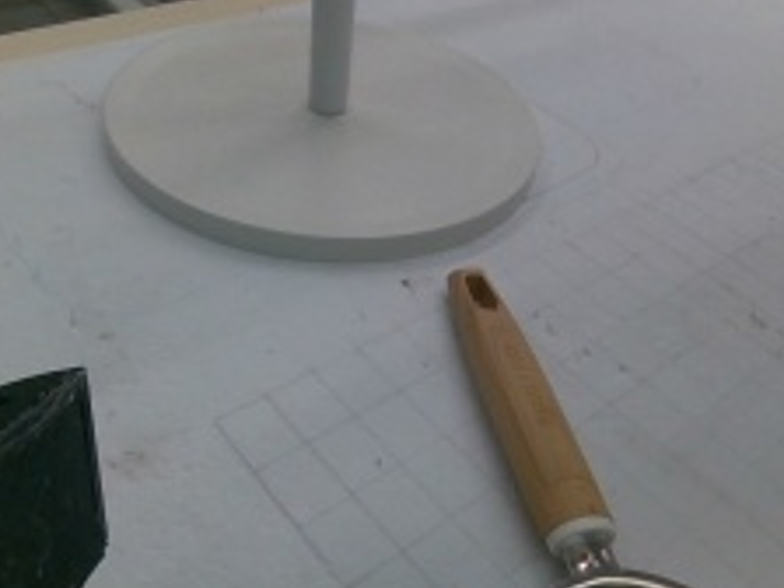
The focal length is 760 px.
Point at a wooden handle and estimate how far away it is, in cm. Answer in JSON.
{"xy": [533, 432], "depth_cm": 23.4}
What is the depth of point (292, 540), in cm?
22.0
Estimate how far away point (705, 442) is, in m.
0.264
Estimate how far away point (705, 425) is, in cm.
26.9
